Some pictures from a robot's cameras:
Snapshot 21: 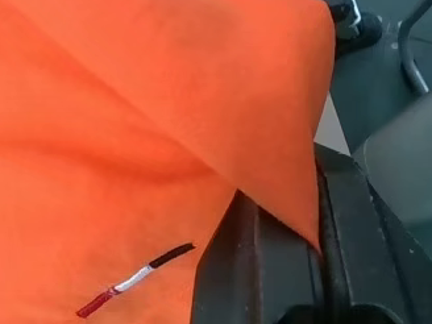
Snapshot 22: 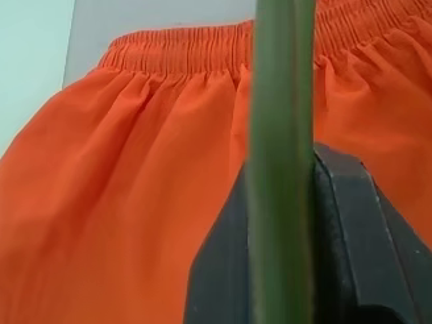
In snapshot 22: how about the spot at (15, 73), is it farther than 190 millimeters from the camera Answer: yes
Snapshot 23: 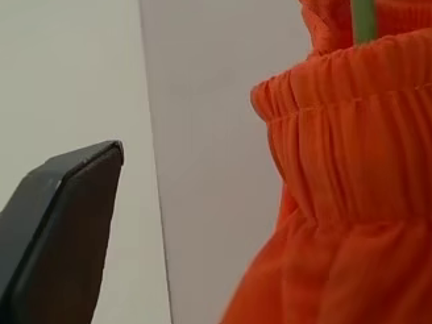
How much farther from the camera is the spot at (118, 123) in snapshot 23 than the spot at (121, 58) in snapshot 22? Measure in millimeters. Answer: 149
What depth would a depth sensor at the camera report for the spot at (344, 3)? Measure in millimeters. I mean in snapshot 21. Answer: 848
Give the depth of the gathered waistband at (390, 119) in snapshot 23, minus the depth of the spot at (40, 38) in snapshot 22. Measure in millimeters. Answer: -313
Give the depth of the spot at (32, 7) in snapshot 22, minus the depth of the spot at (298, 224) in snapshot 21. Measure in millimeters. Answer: 343
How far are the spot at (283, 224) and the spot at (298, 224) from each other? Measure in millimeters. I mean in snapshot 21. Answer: 2
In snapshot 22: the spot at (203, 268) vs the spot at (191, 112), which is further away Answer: spot at (191, 112)
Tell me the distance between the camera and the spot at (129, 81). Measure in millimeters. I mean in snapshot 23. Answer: 450
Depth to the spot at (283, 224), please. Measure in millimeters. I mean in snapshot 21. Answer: 70
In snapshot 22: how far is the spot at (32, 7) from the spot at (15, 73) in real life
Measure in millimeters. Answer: 62
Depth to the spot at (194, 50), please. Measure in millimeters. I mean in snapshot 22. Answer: 280
